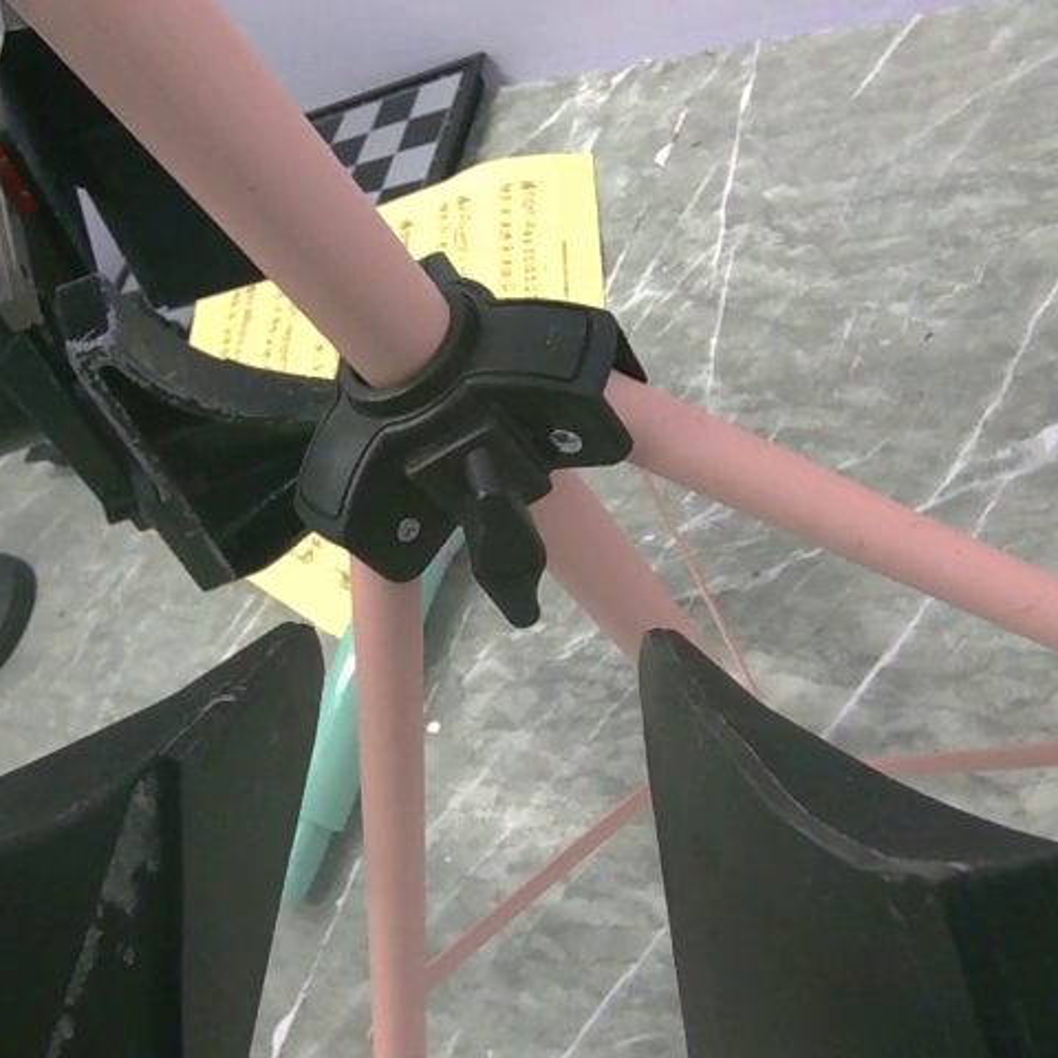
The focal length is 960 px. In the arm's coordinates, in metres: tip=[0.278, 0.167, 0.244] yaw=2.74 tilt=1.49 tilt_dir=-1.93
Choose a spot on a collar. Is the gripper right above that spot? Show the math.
Collar: at (463, 430)
Going straight down, the gripper lands at: (827, 936)
Error right in the picture ~ 0.006 m (as if seen from straight overhead; perspective puts the point's pixel left of the landing spot)
Error up in the picture ~ 0.029 m
Picture right, in the arm's axes = (cos(yaw), sin(yaw)) = (cos(2.74), sin(2.74)) = (-0.920, 0.391)
Picture up, in the arm's axes = (-sin(yaw), cos(yaw)) = (-0.391, -0.920)
Move = error right * picture right + error up * picture up = 0.006 * (-0.920, 0.391) + 0.029 * (-0.391, -0.920) = (-0.017, -0.024) m
Target = tip + move = (0.278, 0.167) + (-0.017, -0.024) = (0.261, 0.143) m
Distance to move = sqrt((-0.017)**2 + (-0.024)**2) = 0.029 m
Lined up (within 0.02 m)? 0.029 >= 0.02, so no
